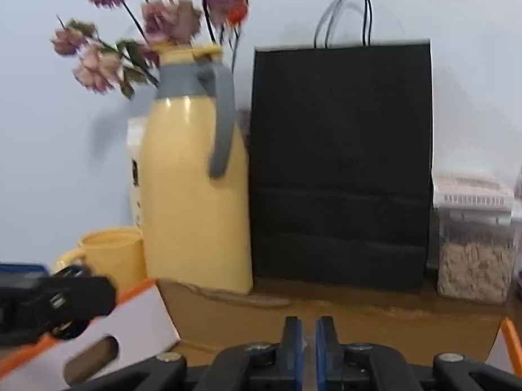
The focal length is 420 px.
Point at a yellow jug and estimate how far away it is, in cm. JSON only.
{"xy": [192, 159], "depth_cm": 45.1}
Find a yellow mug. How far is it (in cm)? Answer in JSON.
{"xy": [114, 252], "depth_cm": 48.6}
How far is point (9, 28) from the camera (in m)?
0.844
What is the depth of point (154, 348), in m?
0.365
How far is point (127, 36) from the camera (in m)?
0.727
